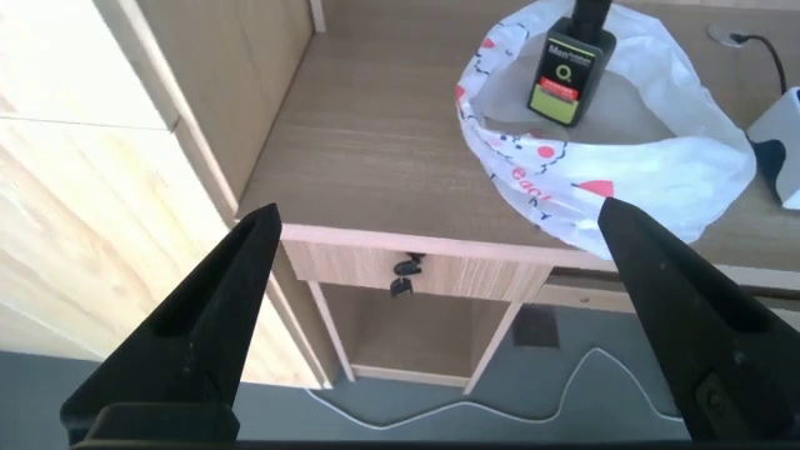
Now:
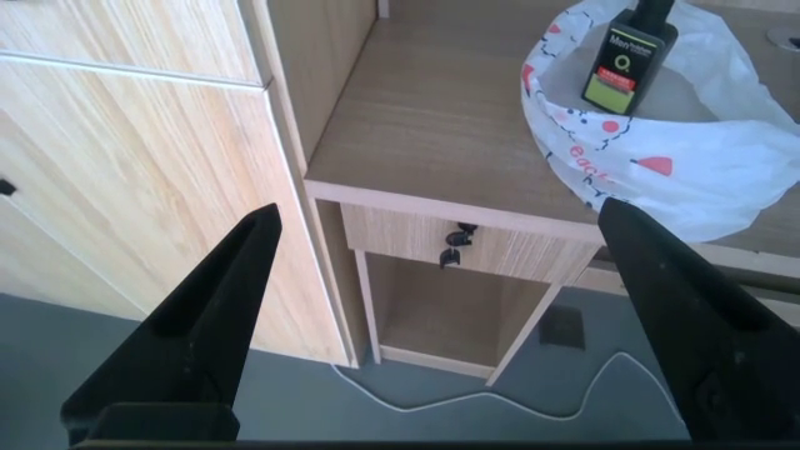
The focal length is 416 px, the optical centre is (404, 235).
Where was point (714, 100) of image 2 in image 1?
[659, 104]
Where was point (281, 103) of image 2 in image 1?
[196, 142]
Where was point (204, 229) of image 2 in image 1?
[139, 271]
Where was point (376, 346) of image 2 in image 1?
[348, 366]
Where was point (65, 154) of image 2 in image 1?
out of view
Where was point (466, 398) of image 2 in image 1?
[444, 409]
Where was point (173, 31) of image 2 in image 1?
[52, 76]
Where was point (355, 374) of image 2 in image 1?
[329, 395]
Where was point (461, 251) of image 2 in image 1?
[413, 279]
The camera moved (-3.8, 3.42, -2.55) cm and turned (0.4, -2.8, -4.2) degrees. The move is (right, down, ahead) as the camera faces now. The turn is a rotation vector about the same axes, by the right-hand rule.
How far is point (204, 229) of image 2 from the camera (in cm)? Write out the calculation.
Match in image 1: (139, 271)
Lens distortion: small
With the camera's turn undone = (139, 271) rotated by (-0.4, 2.8, 4.2) degrees = (165, 255)
Disparity in x = 165 - 204 = -39 px
Pixels from centre = 165 - 404 = -239 px
Depth = (focal length * move right - pixels from centre * move ahead) / disparity = (416 * (-3.8) - (-239) * (-2.55)) / (-39) = (-1580.8 - 609.45) / (-39) = -2190.25 / (-39) = 56.2 cm
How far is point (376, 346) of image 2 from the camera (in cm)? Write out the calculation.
Match in image 1: (348, 366)
Lens distortion: small
With the camera's turn undone = (348, 366) rotated by (-0.4, 2.8, 4.2) degrees = (359, 365)
Disparity in y = 365 - 346 = 19 px
Pixels from centre = 365 - 235 = 130 px
Depth = (focal length * move down - pixels from centre * move ahead) / disparity = (416 * 3.42 - 130 * (-2.55)) / 19 = (1422.72 - (-331.5)) / 19 = 1754.22 / 19 = 92.3 cm
